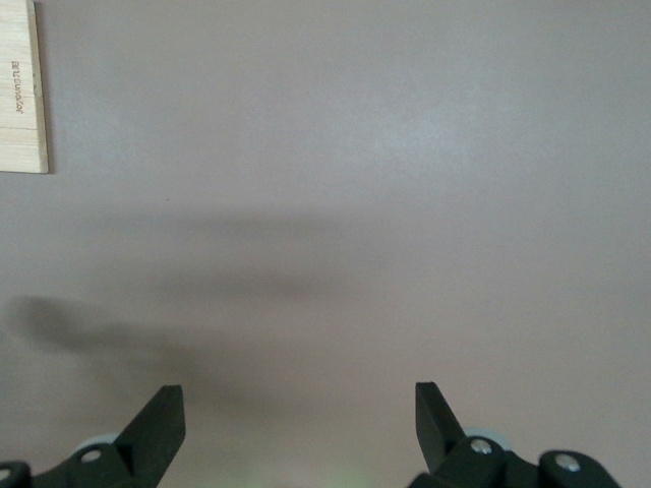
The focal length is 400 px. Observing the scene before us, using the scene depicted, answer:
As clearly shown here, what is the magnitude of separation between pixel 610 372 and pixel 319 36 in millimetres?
673

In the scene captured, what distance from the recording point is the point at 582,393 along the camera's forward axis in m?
0.622

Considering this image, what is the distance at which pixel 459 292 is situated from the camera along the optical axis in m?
0.601

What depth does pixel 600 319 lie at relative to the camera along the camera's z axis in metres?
0.598

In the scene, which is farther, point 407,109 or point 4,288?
point 4,288

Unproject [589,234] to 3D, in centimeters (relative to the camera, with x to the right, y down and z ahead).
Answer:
(38.5, -1.7, 57.5)

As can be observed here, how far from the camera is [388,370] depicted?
63.1cm

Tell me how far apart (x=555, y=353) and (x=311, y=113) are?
525 millimetres

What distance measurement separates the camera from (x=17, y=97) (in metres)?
0.558

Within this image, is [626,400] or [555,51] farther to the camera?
[626,400]

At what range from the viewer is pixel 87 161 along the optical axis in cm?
59.0

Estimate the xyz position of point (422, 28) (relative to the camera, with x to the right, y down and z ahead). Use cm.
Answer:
(12.9, -29.6, 53.3)

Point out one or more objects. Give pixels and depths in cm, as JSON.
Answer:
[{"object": "cutting board", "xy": [21, 87], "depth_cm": 55.6}]

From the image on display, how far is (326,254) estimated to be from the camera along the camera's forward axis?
1.969ft

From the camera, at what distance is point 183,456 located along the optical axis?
26.73 inches

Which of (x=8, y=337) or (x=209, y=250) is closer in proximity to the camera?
(x=209, y=250)

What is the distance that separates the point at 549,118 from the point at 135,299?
0.679 m

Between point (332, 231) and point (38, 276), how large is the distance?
480 mm
